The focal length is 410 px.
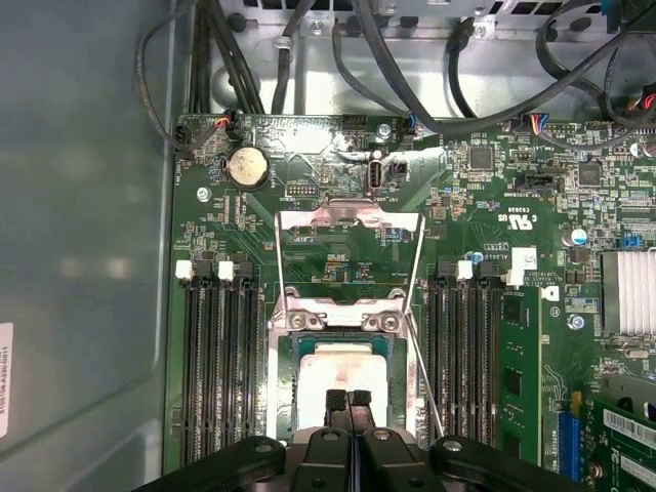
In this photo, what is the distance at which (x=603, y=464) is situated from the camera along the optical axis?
17.8 centimetres

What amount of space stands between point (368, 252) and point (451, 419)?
0.094 meters

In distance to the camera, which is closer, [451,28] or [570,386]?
[570,386]

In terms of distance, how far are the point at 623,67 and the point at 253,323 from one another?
0.249 meters

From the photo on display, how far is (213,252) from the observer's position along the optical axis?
0.695 ft

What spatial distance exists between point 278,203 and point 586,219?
0.535 ft

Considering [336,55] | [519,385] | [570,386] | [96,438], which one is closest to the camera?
[96,438]

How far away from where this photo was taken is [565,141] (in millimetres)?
216

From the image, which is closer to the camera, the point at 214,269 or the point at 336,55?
the point at 214,269

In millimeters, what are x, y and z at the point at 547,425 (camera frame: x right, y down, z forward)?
(113, 89, 205)

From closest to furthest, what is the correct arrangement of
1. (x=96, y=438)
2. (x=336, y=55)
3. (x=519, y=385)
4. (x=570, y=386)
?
(x=96, y=438) → (x=519, y=385) → (x=570, y=386) → (x=336, y=55)

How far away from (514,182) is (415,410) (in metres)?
0.129

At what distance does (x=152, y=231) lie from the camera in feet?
0.646

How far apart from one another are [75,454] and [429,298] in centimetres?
16.2

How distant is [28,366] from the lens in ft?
0.377

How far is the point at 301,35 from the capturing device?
23.3 cm

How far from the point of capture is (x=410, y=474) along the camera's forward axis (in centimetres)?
8.6

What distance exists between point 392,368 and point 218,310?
9.3 cm

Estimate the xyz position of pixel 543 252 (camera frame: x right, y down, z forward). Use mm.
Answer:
(114, 1, 212)

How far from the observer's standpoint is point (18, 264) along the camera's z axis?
11.1 cm

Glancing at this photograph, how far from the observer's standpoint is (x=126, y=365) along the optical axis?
0.564 ft

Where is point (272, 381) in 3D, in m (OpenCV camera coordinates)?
(-0.027, 0.066, 0.205)

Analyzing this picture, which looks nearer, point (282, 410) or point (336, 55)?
point (282, 410)
